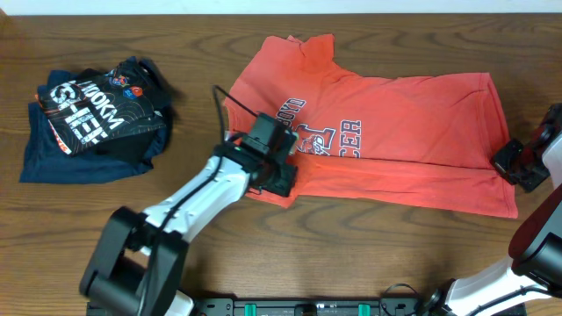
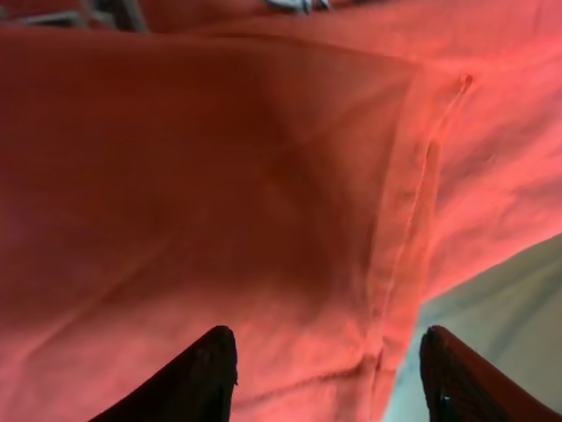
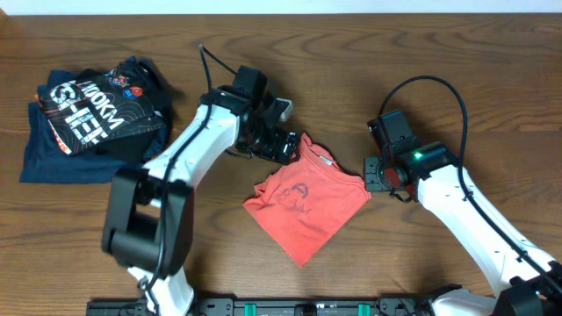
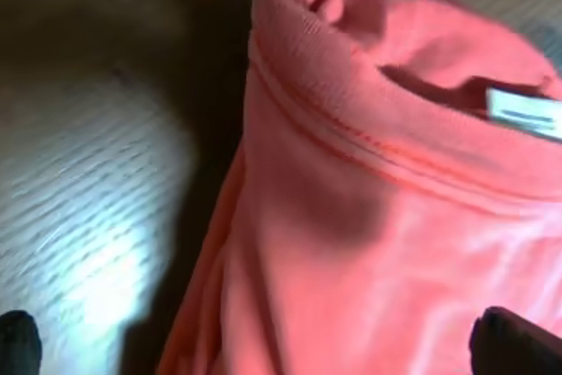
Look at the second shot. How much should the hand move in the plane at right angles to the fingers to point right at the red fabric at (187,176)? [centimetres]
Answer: 4.3 cm to the left / 3.1 cm up
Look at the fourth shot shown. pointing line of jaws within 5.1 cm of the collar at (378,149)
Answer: yes
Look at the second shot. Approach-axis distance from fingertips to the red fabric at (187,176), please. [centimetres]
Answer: 3.7 cm
